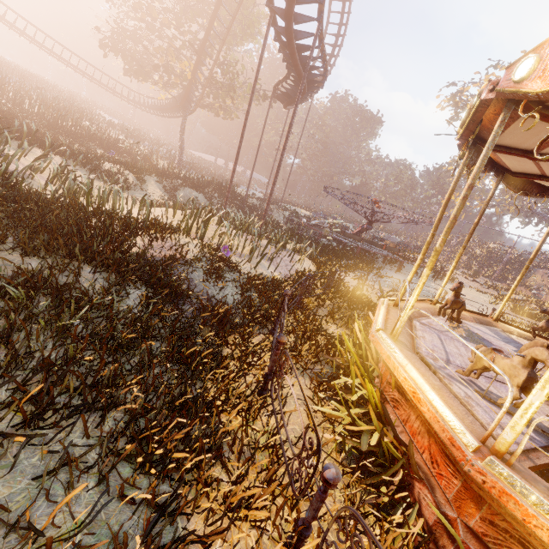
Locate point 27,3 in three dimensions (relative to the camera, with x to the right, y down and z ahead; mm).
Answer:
(-64014, -70248, 71250)

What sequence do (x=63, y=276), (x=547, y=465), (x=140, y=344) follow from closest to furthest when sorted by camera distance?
(x=547, y=465) → (x=140, y=344) → (x=63, y=276)

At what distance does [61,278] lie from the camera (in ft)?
15.2

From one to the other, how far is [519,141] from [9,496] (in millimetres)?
7198

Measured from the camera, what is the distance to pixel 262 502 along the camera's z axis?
8.79ft

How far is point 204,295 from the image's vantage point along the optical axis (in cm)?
684

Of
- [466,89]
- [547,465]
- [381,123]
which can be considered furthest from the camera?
[381,123]

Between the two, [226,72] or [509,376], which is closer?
[509,376]

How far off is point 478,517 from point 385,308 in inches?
127

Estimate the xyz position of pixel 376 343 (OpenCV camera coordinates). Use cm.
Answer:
(153, 104, 413)

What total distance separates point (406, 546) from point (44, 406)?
3.97 m

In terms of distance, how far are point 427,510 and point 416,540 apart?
15.6 inches

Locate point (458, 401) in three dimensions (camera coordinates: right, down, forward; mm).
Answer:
(2113, 1463, 3152)

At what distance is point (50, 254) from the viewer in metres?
5.12

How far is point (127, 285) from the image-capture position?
539cm

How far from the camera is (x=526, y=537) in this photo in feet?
7.84

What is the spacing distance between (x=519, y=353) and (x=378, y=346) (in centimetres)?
156

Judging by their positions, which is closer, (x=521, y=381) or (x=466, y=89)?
(x=521, y=381)

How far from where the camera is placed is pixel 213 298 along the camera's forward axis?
6973 mm

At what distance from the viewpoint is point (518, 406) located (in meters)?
3.12

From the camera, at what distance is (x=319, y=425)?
4301 mm

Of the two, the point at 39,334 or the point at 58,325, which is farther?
the point at 58,325

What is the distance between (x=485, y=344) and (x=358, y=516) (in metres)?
5.28
